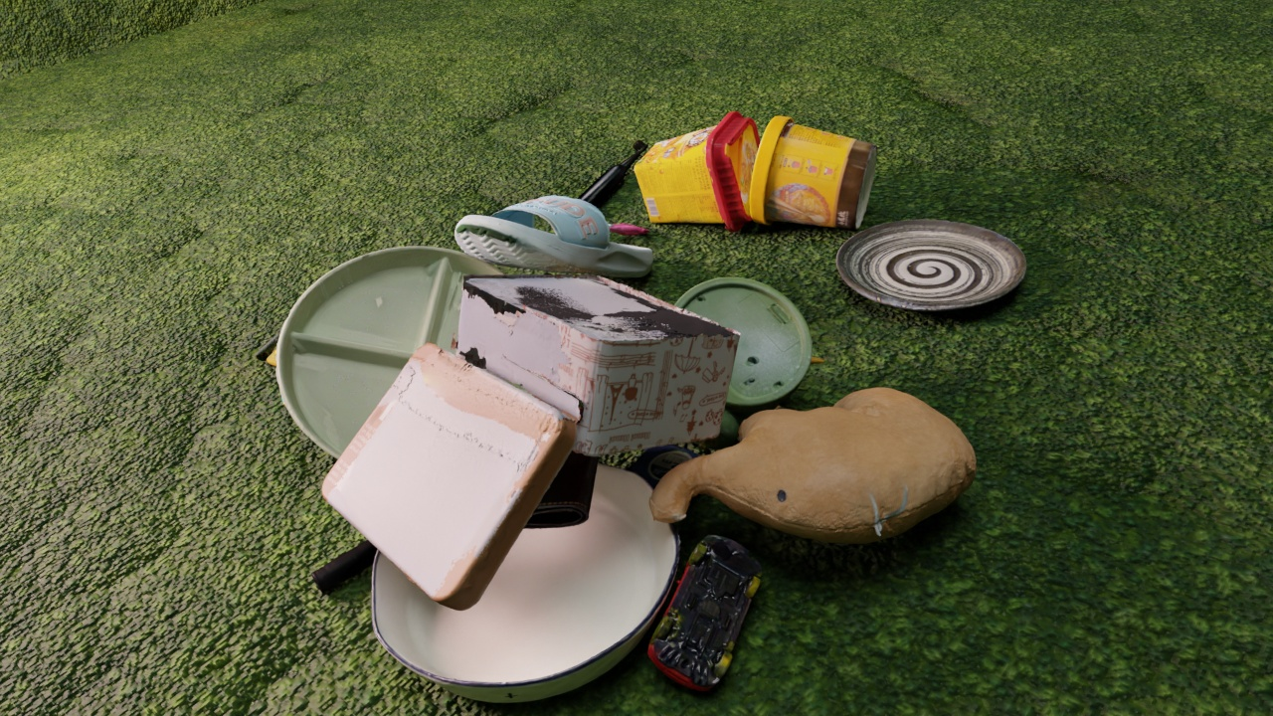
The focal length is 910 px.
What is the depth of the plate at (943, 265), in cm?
89.7
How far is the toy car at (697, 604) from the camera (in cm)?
57.8
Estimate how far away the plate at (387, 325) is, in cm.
77.9
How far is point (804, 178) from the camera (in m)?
0.943
